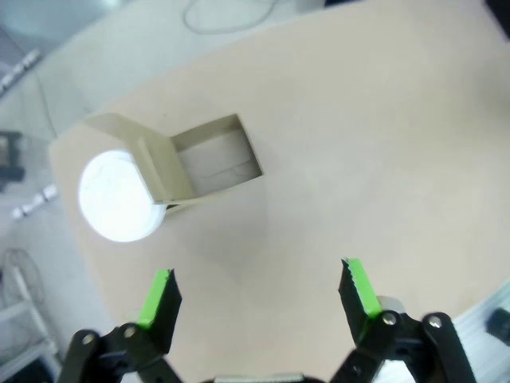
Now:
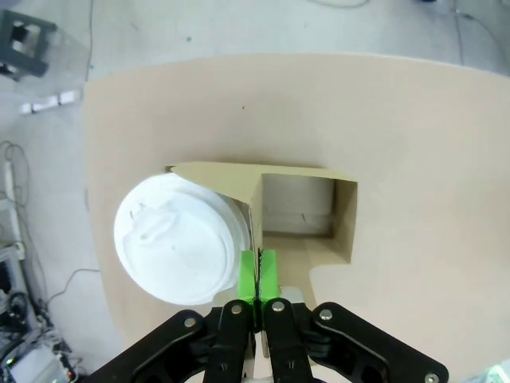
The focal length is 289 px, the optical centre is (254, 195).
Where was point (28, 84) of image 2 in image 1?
[12, 191]
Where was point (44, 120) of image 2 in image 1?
[36, 219]
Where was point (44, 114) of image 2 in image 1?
[35, 214]
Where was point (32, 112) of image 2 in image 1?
[23, 215]
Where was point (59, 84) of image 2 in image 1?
[40, 183]
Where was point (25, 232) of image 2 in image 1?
[50, 326]
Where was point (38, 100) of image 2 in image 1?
[25, 201]
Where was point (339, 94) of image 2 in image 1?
[233, 74]
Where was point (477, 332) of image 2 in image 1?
[480, 233]
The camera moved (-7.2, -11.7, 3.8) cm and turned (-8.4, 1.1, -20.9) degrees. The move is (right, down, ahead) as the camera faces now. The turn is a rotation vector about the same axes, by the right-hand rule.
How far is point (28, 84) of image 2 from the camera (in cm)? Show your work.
Same point in image 1: (12, 191)
Lens distortion: too large to triangulate
Estimated depth: about 132.3 cm
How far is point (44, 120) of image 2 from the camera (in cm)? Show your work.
Same point in image 1: (36, 219)
Lens distortion: too large to triangulate
Estimated depth: about 134.6 cm
